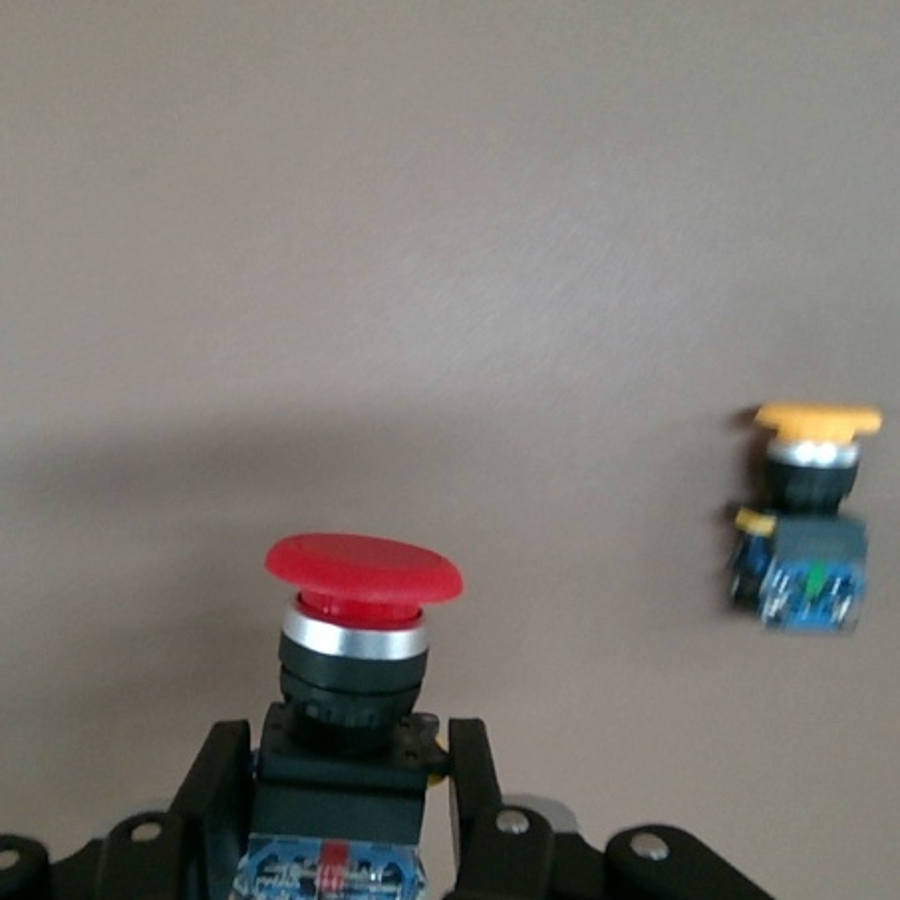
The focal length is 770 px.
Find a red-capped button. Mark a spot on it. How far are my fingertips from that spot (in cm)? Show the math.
Where the fingertips would meet: at (347, 759), depth ≈ 16.4 cm
Red-capped button: at (360, 581), depth ≈ 14.0 cm
Ahead = object depth − fingertip depth = 14.0 − 16.4 = -2.4 cm
Right of the fingertips ≈ 0.4 cm
Down from the fingertips ≈ -4.1 cm
Total distance = √(ahead² + right² + down²) = √((-2.4)² + 0.4² + (-4.1)²) = 4.8 cm
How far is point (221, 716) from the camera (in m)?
0.30
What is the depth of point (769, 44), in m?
0.27
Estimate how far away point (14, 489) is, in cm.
28.7
